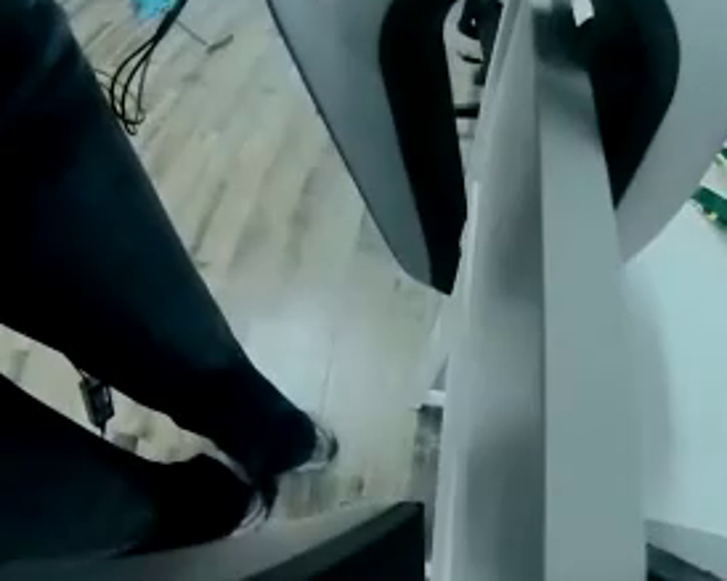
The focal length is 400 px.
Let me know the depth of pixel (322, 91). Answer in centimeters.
9.1
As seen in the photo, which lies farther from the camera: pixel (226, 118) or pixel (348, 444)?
pixel (226, 118)
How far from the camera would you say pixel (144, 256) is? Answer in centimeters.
35.2
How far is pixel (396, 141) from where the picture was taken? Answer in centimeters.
9.2
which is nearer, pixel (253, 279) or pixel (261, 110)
pixel (253, 279)
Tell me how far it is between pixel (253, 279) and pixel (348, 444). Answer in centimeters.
44.7
